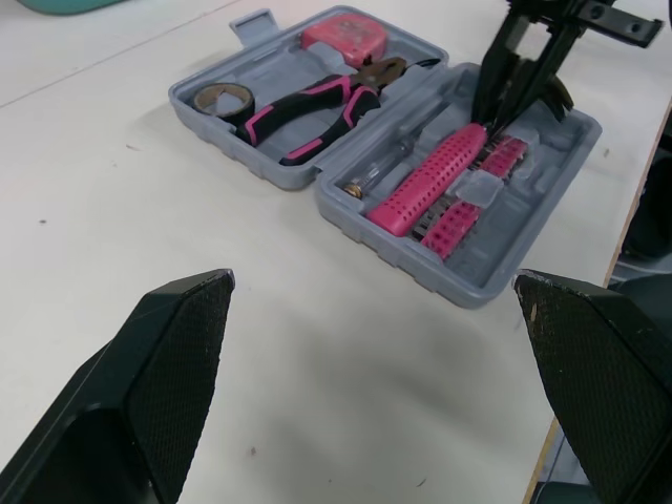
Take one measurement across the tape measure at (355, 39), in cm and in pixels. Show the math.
True size: about 6.3 cm
Edge pixels: (315, 24), (385, 51)
Size in pixels = sqrt((385 - 315)^2 + (51 - 24)^2) = 75 px
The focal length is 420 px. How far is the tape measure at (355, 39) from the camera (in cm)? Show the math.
Distance from the camera = focal length * true size / size in pixels = 420 * 6.3 / 75 = 35.3 cm
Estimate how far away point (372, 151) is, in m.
0.266
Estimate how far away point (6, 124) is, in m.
0.277
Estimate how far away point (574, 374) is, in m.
0.079
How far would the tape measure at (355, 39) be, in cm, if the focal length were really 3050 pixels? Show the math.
Distance from the camera = focal length * true size / size in pixels = 3050 * 6.3 / 75 = 256.2 cm
